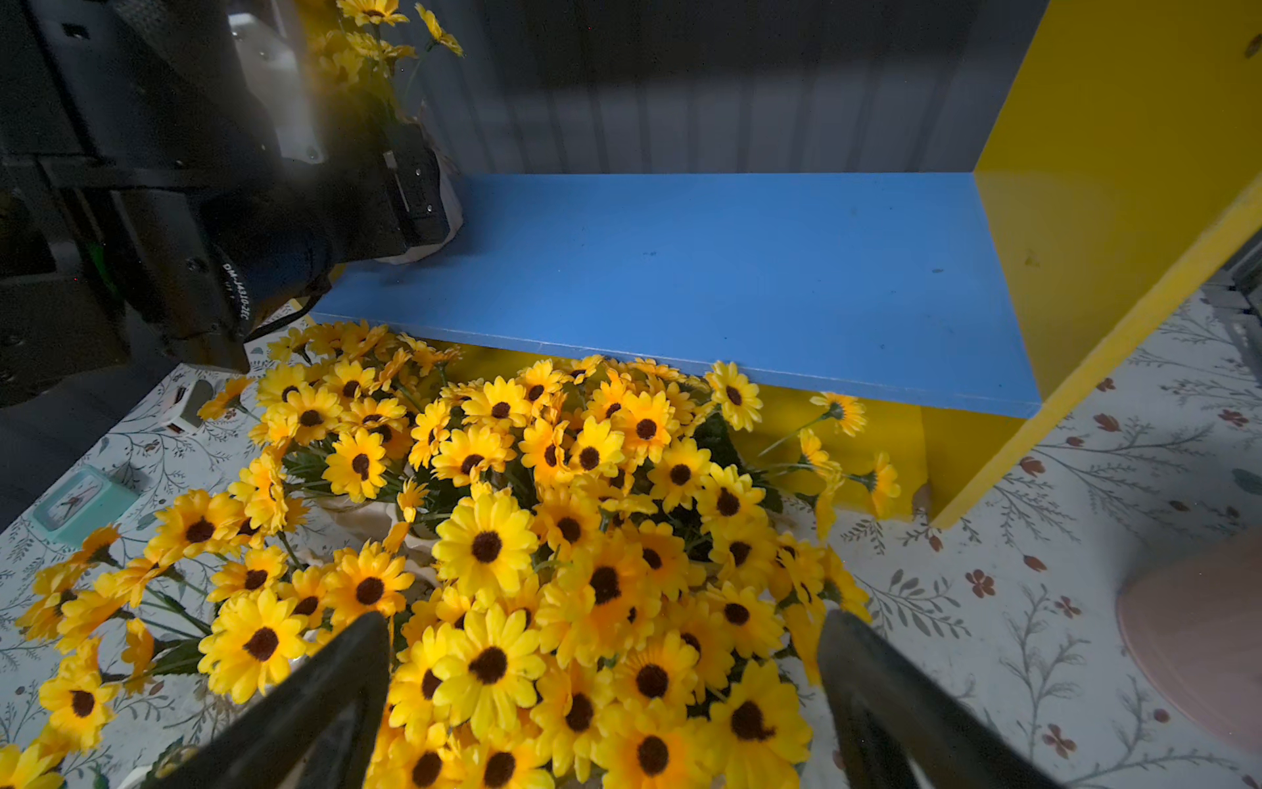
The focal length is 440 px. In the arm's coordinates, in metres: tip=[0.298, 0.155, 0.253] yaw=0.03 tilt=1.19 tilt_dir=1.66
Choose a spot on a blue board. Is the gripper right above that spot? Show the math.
Blue board: pixel (830, 281)
Where the gripper would land: (649, 701)
Error right in the image ≈ 0.129 m
Error up in the image ≈ 0.215 m
Image right, in the arm's axes = (cos(yaw), sin(yaw)) = (cos(0.03), sin(0.03)) = (1.000, 0.030)
Image up, in the arm's axes = (-sin(yaw), cos(yaw)) = (-0.030, 1.000)
Move = error right * image right + error up * image up = 0.129 * (1.000, 0.030) + 0.215 * (-0.030, 1.000) = (0.123, 0.219) m
Goal = tip + move = (0.298, 0.155) + (0.123, 0.219) = (0.421, 0.374) m
Length of the move = sqrt(0.123^2 + 0.219^2) = 0.251 m
Lined up (within 0.02 m)? 0.251 >= 0.02, so no
